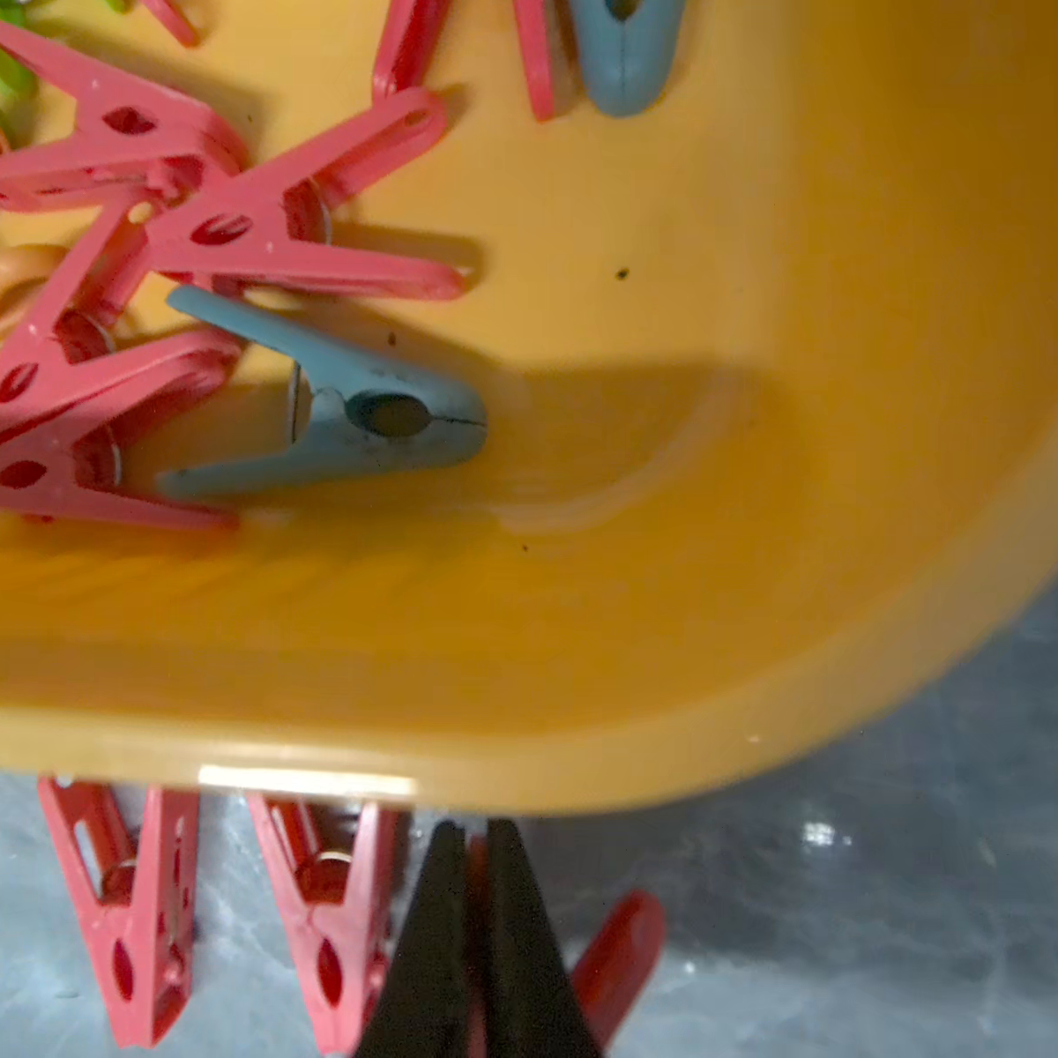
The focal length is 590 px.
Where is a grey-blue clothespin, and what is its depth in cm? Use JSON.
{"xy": [641, 53], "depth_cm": 9.0}
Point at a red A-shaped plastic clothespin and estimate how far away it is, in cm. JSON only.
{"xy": [330, 887], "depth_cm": 10.9}
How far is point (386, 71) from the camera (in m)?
0.099
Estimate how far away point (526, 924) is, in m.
0.072
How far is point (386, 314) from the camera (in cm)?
10.6
